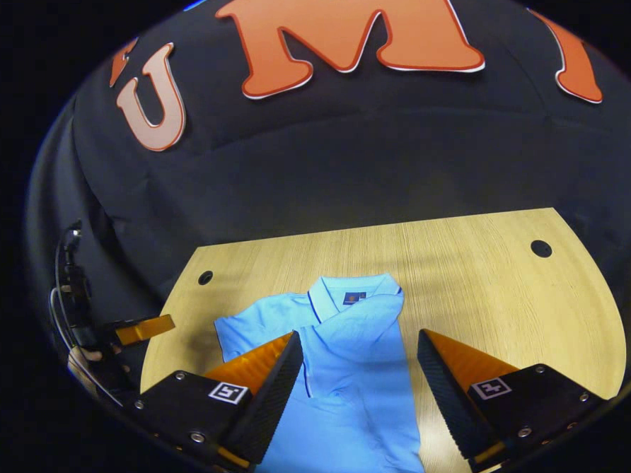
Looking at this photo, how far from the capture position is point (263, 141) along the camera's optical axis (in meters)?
0.372

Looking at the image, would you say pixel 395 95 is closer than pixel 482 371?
No

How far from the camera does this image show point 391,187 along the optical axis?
16.73 inches

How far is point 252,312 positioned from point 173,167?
1.335ft

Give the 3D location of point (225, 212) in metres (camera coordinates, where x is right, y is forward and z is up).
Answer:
(-0.235, 0.554, 0.070)

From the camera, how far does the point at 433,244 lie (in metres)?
0.433

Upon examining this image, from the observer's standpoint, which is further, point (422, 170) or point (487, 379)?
point (422, 170)

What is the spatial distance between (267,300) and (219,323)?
130 mm

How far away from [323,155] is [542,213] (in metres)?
0.574

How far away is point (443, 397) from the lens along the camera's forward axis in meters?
0.068

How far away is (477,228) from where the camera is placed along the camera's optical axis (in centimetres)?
41.9

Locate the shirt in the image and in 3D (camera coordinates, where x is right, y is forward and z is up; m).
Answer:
[352, 377], at (0.044, 0.268, -0.232)

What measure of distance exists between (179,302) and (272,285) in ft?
1.051

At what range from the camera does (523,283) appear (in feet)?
0.891

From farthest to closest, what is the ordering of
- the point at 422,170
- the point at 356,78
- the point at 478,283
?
the point at 422,170, the point at 478,283, the point at 356,78

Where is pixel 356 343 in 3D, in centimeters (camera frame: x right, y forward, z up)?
(5.8, 31.0, -18.8)

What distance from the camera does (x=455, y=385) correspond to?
63mm

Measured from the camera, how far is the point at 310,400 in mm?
250
